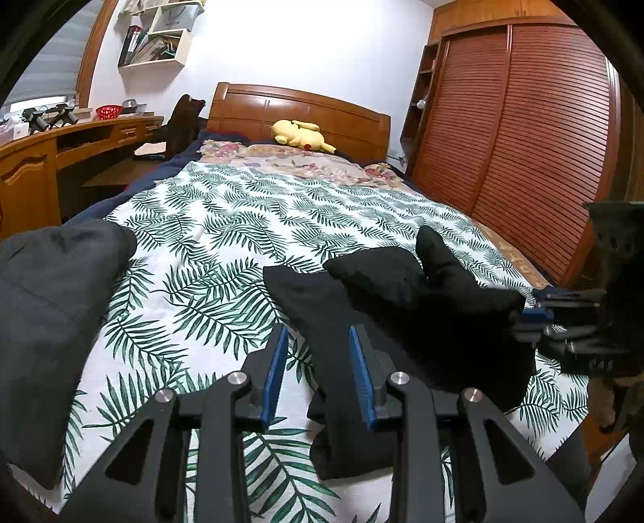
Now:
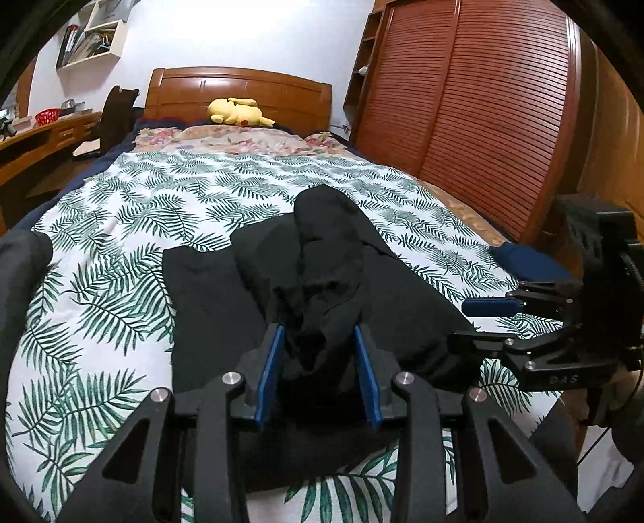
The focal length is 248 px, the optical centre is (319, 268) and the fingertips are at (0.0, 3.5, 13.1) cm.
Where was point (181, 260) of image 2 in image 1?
[282, 278]
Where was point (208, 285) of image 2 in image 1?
[314, 303]
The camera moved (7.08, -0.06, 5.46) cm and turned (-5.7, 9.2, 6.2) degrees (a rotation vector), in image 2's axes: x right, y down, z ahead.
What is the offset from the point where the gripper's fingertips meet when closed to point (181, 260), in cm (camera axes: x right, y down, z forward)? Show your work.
Same point in image 1: (282, 278)
Lens distortion: too large to triangulate
Estimated depth ≈ 27.8 cm
Right of the camera ≈ -17.5 cm
Down from the camera ≈ -1.0 cm
Offset = (right, down, depth) − fingertips = (-17.5, -1.0, 27.8) − (0.0, 3.5, 13.1) = (-17.5, -4.5, 14.7) cm
Between the fingers? no
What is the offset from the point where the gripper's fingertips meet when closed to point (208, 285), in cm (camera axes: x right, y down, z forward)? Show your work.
Same point in image 1: (314, 303)
Lens distortion: too large to triangulate
Estimated depth ≈ 24.3 cm
Right of the camera ≈ -11.8 cm
Down from the camera ≈ 1.8 cm
Offset = (right, down, depth) − fingertips = (-11.8, 1.8, 24.3) − (0.0, 3.5, 13.1) = (-11.8, -1.7, 11.2) cm
Between the fingers? no
